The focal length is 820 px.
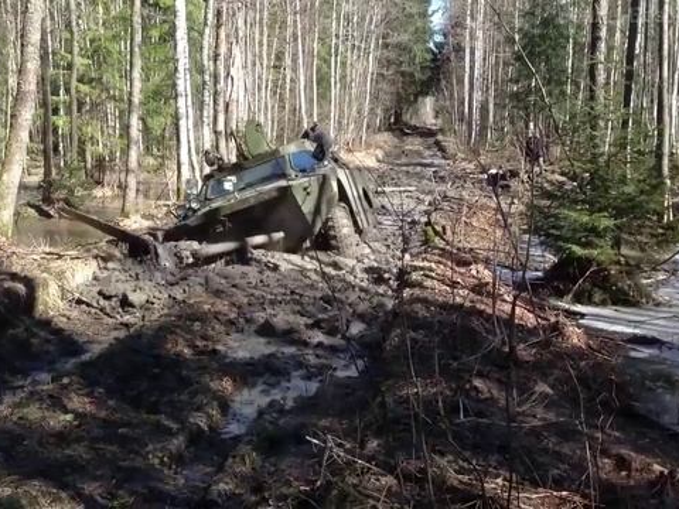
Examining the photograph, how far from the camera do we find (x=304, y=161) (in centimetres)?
1272

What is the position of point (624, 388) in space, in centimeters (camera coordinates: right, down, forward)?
(230, 108, 675)

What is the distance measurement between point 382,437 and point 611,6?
1424 inches

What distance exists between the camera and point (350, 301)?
409 inches

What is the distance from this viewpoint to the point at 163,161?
35.0m

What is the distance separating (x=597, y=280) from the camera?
10.6 m

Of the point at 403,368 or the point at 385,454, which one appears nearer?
the point at 385,454

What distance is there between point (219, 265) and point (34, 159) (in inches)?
1489

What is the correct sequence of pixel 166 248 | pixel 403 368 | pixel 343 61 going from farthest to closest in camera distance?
pixel 343 61 → pixel 166 248 → pixel 403 368

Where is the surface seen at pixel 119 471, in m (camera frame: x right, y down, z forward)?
(-1.45, 1.43, 5.35)

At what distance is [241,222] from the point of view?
12.5m

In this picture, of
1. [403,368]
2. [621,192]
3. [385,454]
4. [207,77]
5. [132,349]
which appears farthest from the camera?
[207,77]

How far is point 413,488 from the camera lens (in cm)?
434

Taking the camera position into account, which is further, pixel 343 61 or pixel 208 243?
pixel 343 61

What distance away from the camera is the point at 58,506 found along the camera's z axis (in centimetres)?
466

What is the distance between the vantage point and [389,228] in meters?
17.2

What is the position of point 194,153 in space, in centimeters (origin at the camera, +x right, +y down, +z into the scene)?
(-456, -318, 2561)

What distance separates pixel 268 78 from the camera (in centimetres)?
4041

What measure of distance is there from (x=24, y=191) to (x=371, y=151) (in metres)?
17.3

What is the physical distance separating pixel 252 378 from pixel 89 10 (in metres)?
35.6

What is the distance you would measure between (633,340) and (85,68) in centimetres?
2970

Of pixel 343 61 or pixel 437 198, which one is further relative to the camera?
pixel 343 61

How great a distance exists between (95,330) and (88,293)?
106cm
